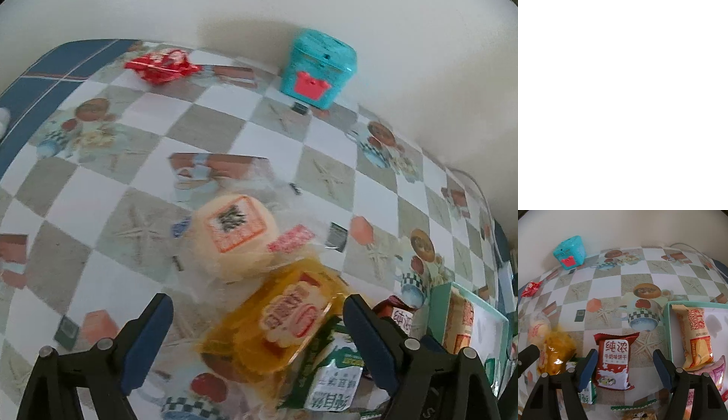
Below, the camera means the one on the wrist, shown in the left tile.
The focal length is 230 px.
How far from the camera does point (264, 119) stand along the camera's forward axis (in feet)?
0.812

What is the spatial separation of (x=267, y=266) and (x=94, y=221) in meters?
0.142

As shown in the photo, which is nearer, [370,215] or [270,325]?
[270,325]

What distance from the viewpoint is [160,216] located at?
0.171m

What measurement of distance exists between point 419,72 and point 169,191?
1.219 feet

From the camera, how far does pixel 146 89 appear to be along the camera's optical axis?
9.17 inches

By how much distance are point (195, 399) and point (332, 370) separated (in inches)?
3.88

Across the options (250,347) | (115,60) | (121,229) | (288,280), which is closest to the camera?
(250,347)

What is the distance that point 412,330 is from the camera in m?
0.178

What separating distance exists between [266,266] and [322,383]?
9.2cm

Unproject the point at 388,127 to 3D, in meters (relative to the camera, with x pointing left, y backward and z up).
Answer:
(-0.208, -0.316, 0.139)

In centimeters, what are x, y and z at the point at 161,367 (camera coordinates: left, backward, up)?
(6.7, -12.1, -10.6)

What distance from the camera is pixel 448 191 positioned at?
30.2cm

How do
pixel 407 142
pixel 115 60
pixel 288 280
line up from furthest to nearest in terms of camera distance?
1. pixel 407 142
2. pixel 115 60
3. pixel 288 280

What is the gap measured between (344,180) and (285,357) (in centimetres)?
18.8

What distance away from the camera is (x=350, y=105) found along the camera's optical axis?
1.027 ft

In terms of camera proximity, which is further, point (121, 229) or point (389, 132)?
point (389, 132)

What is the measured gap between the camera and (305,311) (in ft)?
0.392

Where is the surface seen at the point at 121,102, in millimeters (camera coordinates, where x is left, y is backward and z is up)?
(158, -216, 130)

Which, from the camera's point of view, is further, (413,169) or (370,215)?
(413,169)

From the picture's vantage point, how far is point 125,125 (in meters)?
0.201

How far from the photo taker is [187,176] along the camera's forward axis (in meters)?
0.192

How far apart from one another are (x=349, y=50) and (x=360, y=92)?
3.67 inches
